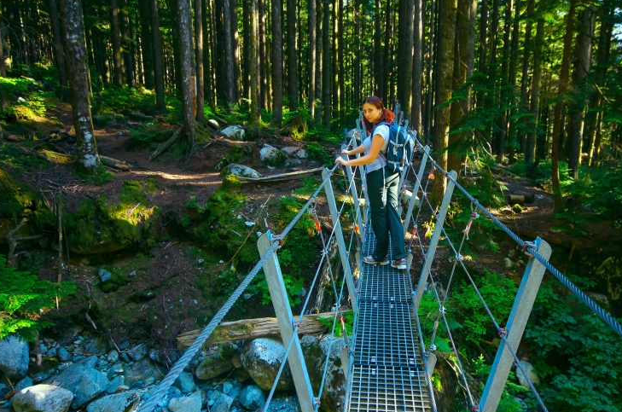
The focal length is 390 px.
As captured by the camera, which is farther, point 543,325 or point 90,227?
point 90,227

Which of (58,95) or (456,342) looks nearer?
(456,342)

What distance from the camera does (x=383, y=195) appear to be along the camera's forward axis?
355cm

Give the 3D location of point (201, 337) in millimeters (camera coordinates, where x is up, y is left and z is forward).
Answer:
(-379, 311, 1161)

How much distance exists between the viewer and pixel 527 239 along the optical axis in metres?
6.86

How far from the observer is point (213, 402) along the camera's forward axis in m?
5.23

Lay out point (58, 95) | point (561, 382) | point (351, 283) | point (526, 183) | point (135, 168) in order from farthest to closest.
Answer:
point (58, 95) > point (526, 183) > point (135, 168) > point (561, 382) > point (351, 283)

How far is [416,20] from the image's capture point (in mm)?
10941

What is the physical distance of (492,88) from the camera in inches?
216

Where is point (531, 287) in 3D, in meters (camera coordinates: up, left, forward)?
(-0.34, -0.94, 1.57)

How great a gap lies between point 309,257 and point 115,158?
5453 mm

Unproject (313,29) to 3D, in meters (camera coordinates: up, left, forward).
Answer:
(5.87, -0.12, 12.76)

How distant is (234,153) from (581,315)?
728cm

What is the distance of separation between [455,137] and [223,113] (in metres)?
8.46

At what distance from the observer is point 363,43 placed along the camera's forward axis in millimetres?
26603

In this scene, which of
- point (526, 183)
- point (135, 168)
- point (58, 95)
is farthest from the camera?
point (58, 95)

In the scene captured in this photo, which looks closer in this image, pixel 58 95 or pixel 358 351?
pixel 358 351

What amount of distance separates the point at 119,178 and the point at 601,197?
800 centimetres

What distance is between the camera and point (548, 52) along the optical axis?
11.2 m

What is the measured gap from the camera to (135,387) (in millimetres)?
5424

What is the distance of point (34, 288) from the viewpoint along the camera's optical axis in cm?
514

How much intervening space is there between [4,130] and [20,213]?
2.53 m

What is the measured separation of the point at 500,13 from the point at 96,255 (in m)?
18.5
